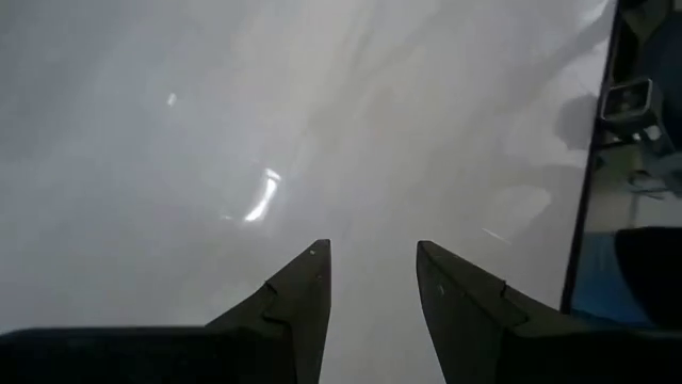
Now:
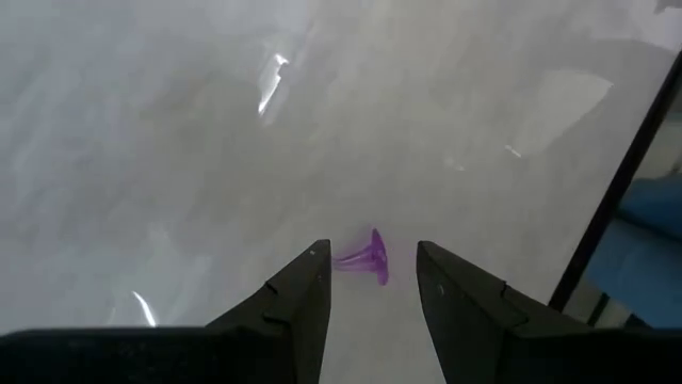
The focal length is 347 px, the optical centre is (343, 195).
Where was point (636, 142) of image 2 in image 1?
[580, 220]
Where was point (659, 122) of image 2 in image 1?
[587, 208]
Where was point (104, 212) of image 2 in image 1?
[368, 279]
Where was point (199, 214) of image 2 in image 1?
[400, 277]
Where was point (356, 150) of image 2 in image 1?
[456, 241]
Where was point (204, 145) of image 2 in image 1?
[401, 246]
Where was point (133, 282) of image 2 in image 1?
[377, 312]
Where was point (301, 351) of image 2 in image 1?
on the gripper
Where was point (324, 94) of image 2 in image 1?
[441, 218]
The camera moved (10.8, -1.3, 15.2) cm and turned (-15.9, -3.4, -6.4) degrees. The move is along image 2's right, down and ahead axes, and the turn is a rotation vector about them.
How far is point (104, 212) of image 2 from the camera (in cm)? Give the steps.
Match in image 1: (368, 279)
Lens distortion: small
Corrected for the turn = (368, 279) rotated by (15.9, 3.4, 6.4) degrees = (384, 185)
Shift in x = 384 - 104 = 280 px
Pixels from centre = 384 - 343 = 41 px
Depth = (focal length × move right - pixels from centre × move ahead) / shift = (347 × 10.8 - 41 × 15.2) / 280 = (3747.6 - 623.2) / 280 = 3124.4 / 280 = 11.2 cm
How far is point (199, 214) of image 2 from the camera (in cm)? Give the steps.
Match in image 1: (400, 277)
Lens distortion: small
Corrected for the turn = (400, 277) rotated by (15.9, 3.4, 6.4) degrees = (415, 187)
Shift in x = 415 - 199 = 216 px
Pixels from centre = 415 - 343 = 72 px
Depth = (focal length × move right - pixels from centre × move ahead) / shift = (347 × 10.8 - 72 × 15.2) / 216 = (3747.6 - 1094.4) / 216 = 2653.2 / 216 = 12.3 cm
